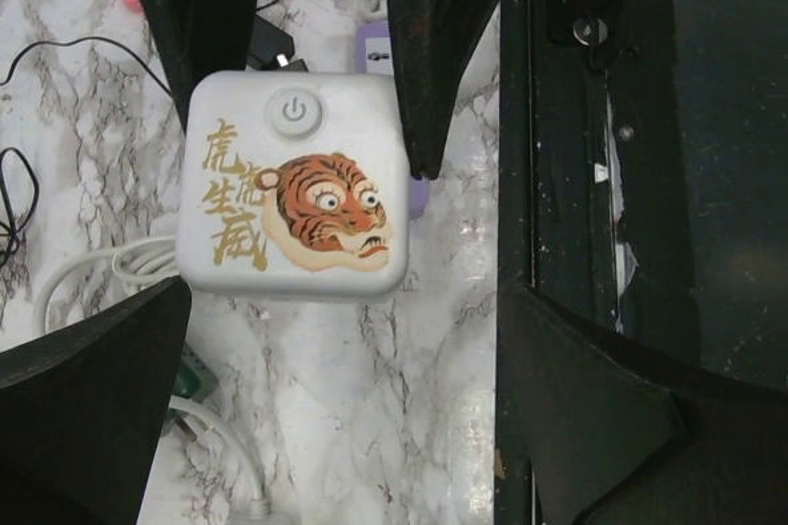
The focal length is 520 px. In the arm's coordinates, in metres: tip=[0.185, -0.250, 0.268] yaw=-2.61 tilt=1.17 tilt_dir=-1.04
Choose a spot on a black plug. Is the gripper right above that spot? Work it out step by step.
Black plug: at (278, 40)
Spot straight below the gripper: (342, 291)
Gap right in the picture ≈ -0.064 m
Gap up in the picture ≈ 0.244 m
Picture right, in the arm's axes = (cos(yaw), sin(yaw)) = (cos(-2.61), sin(-2.61)) = (-0.862, -0.507)
Picture up, in the arm's axes = (-sin(yaw), cos(yaw)) = (0.507, -0.862)
Move = gap right × picture right + gap up × picture up = -0.064 × (-0.862, -0.507) + 0.244 × (0.507, -0.862) = (0.179, -0.178) m
New position = tip + move = (0.185, -0.250) + (0.179, -0.178) = (0.364, -0.428) m
Length of the move = √(0.179² + (-0.178)²) = 0.252 m
Lined up (within 0.02 m)? 0.252 ≥ 0.02, so no
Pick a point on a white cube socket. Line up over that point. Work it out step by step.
White cube socket: at (293, 184)
Spot straight below the gripper: (342, 291)
Gap right in the picture ≈ -0.011 m
Gap up in the picture ≈ 0.020 m
Picture right, in the arm's axes = (cos(yaw), sin(yaw)) = (cos(-2.61), sin(-2.61)) = (-0.862, -0.507)
Picture up, in the arm's axes = (-sin(yaw), cos(yaw)) = (0.507, -0.862)
Move = gap right × picture right + gap up × picture up = -0.011 × (-0.862, -0.507) + 0.020 × (0.507, -0.862) = (0.020, -0.012) m
New position = tip + move = (0.185, -0.250) + (0.020, -0.012) = (0.205, -0.262) m
Length of the move = √(0.020² + (-0.012)²) = 0.023 m
Lined up to begin with (within 0.02 m)? 0.023 ≥ 0.02, so no
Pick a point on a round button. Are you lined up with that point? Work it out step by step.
Round button: at (293, 111)
Spot straight below the gripper: (342, 291)
Gap right in the picture ≈ -0.011 m
Gap up in the picture ≈ 0.038 m
Picture right, in the arm's axes = (cos(yaw), sin(yaw)) = (cos(-2.61), sin(-2.61)) = (-0.862, -0.507)
Picture up, in the arm's axes = (-sin(yaw), cos(yaw)) = (0.507, -0.862)
Move = gap right × picture right + gap up × picture up = -0.011 × (-0.862, -0.507) + 0.038 × (0.507, -0.862) = (0.029, -0.027) m
New position = tip + move = (0.185, -0.250) + (0.029, -0.027) = (0.214, -0.277) m
Length of the move = √(0.029² + (-0.027)²) = 0.040 m
Lined up (within 0.02 m)? 0.040 ≥ 0.02, so no
